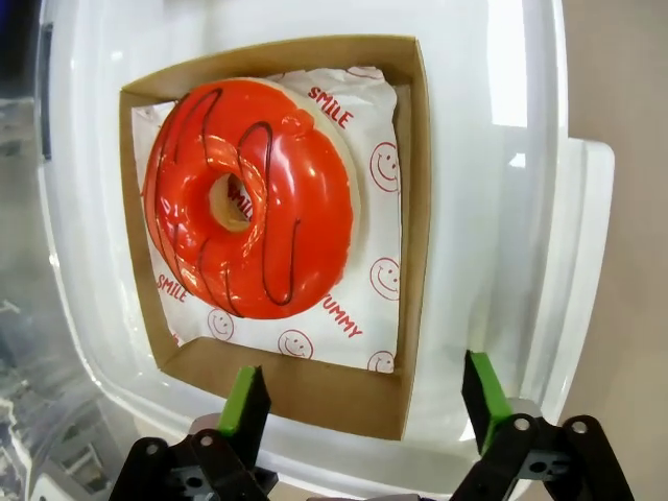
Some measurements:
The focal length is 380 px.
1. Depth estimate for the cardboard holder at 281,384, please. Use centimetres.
Around 16.7 centimetres.
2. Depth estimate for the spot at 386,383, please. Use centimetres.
Around 15.9 centimetres.
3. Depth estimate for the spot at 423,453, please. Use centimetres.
Around 17.1 centimetres.
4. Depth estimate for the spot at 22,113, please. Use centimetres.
Around 17.3 centimetres.
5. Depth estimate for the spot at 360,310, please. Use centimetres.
Around 15.9 centimetres.
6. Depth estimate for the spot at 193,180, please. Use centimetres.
Around 12.8 centimetres.
